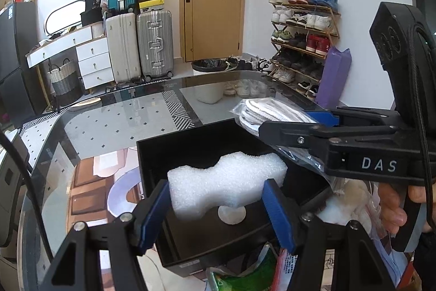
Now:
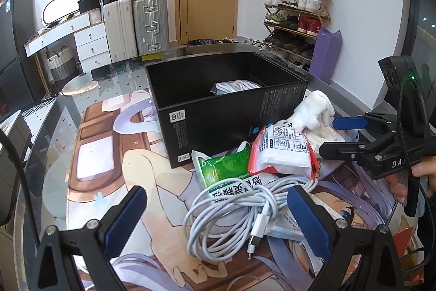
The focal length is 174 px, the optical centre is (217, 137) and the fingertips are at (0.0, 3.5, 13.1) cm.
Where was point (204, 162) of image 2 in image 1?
[220, 281]
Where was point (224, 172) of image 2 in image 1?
[242, 290]
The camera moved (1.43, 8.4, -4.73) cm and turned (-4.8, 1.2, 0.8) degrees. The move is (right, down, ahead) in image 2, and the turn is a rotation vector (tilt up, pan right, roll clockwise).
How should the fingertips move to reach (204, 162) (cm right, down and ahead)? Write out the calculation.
Match in image 1: (220, 281)
Lens distortion: too large to triangulate
Estimated depth ~ 16.2 cm
Right of the camera = (x - centre x) * depth / focal length = (204 - 217) * 16.2 / 174 = -1.2 cm
Down from the camera = (y - centre y) * depth / focal length = (162 - 137) * 16.2 / 174 = 2.3 cm
From the fingertips = (right, down, depth) - fingertips = (-1.2, 2.3, 16.2) - (0.0, 3.5, 13.1) = (-1.2, -1.2, 3.1) cm
Between the fingers? no
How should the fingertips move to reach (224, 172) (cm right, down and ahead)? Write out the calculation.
Match in image 1: (242, 290)
Lens distortion: too large to triangulate
Estimated depth ~ 15.6 cm
Right of the camera = (x - centre x) * depth / focal length = (224 - 217) * 15.6 / 174 = 0.6 cm
Down from the camera = (y - centre y) * depth / focal length = (172 - 137) * 15.6 / 174 = 3.1 cm
From the fingertips = (right, down, depth) - fingertips = (0.6, 3.1, 15.6) - (0.0, 3.5, 13.1) = (0.6, -0.4, 2.5) cm
Between the fingers? no
